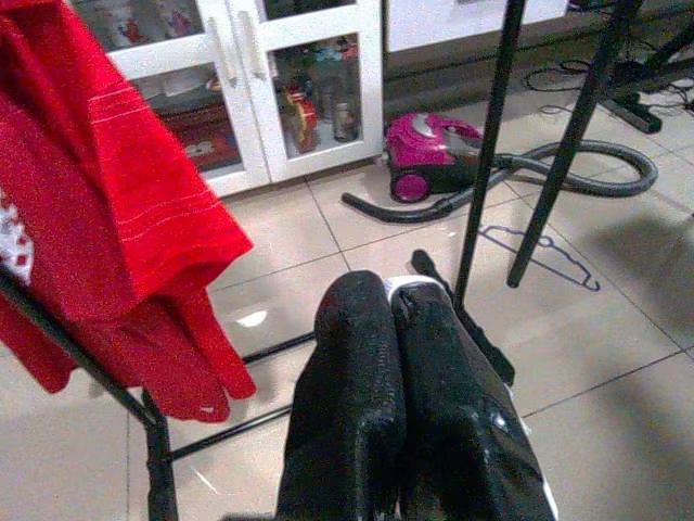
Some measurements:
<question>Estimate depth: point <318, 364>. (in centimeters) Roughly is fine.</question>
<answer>Approx. 7 cm</answer>
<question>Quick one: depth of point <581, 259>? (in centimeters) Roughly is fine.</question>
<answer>Approx. 106 cm</answer>
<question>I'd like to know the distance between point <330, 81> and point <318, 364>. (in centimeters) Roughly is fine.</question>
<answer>Approx. 119 cm</answer>
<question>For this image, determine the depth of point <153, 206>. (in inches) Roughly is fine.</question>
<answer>Approx. 13 in</answer>
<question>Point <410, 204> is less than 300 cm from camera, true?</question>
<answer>Yes</answer>
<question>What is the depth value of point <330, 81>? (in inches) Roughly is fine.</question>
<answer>Approx. 45 in</answer>
